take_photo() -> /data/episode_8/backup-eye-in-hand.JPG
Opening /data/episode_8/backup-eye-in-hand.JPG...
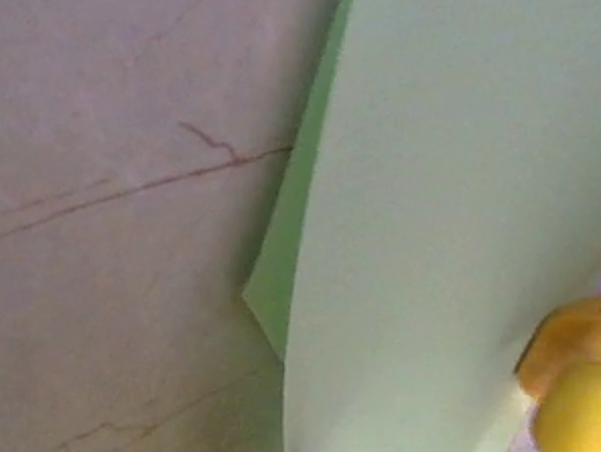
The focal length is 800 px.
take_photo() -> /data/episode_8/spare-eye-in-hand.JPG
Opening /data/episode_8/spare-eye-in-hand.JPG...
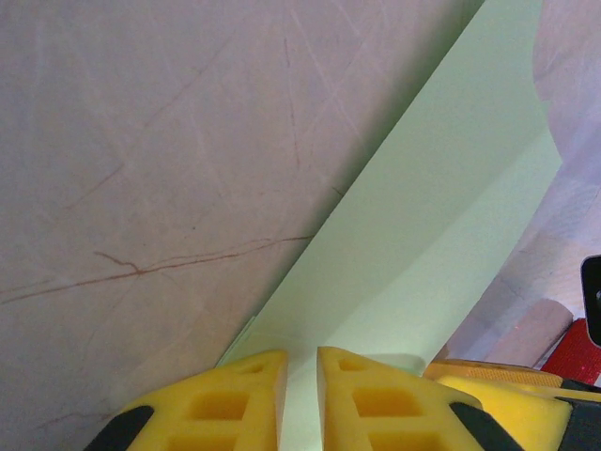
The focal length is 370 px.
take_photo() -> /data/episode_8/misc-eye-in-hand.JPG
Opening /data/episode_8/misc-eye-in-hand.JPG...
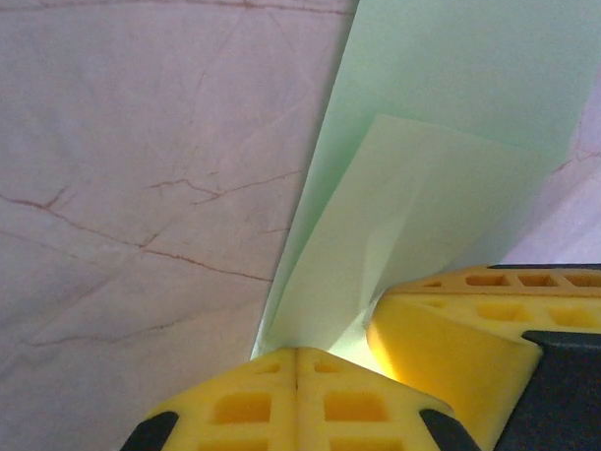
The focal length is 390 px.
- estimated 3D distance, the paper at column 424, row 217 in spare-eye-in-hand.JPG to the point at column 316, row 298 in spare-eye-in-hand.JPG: 1.7 inches
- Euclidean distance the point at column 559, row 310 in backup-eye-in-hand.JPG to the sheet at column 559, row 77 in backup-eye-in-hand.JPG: 2.3 inches
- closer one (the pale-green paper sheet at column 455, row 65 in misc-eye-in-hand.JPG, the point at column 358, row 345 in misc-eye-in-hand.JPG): the pale-green paper sheet at column 455, row 65 in misc-eye-in-hand.JPG
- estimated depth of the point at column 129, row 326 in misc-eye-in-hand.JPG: 2.6 inches
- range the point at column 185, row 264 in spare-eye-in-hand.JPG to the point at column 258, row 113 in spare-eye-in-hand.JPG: 1.1 inches
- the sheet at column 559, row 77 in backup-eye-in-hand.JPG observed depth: 3.9 inches
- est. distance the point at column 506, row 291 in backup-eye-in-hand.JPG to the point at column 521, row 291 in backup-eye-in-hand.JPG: 0.2 inches
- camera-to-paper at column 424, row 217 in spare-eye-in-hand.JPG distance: 4.3 inches
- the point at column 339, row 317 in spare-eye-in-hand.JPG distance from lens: 4.0 inches
